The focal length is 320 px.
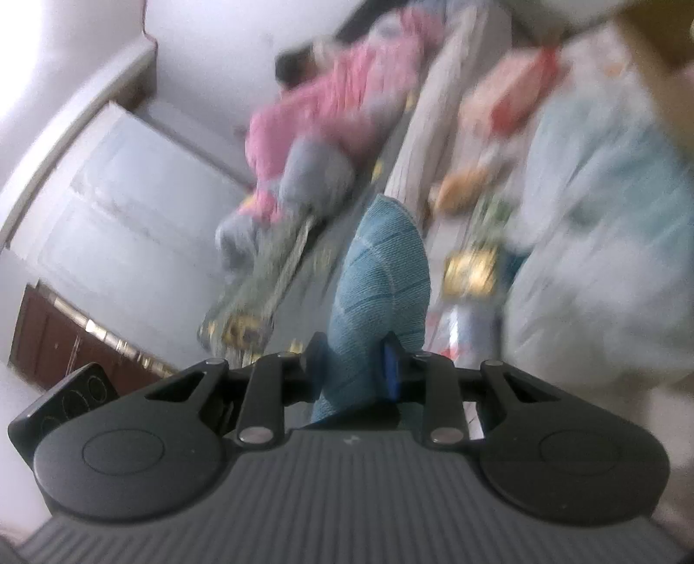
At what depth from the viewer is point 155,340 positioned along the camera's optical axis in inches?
95.70

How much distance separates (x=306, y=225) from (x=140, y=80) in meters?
3.929

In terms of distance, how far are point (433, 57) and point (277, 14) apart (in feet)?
5.903

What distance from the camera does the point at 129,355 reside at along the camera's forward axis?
226.8 centimetres

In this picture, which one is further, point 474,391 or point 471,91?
point 471,91

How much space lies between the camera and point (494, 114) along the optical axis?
420 millimetres

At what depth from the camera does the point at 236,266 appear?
1.287 metres

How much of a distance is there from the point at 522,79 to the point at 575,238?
0.380m

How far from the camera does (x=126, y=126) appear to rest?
2.483 m

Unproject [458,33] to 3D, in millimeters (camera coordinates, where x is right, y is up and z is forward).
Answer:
(354, 783, 822)

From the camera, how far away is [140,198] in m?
2.540

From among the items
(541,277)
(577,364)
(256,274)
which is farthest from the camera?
(256,274)

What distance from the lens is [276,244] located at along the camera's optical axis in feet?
2.730

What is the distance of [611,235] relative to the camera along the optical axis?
14.0 cm

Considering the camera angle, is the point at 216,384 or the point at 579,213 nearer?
the point at 216,384

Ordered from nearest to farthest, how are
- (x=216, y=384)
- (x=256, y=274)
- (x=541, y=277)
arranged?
(x=216, y=384) → (x=541, y=277) → (x=256, y=274)

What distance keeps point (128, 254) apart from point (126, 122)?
142.1cm

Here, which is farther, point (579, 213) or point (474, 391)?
point (579, 213)

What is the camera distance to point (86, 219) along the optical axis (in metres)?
2.238

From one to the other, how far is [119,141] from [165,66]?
1060 millimetres

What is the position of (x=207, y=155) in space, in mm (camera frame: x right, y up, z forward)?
(-1729, 1345, 3386)

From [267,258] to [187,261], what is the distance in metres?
2.298

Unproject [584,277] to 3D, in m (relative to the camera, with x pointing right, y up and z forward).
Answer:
(0.135, -0.005, 0.152)
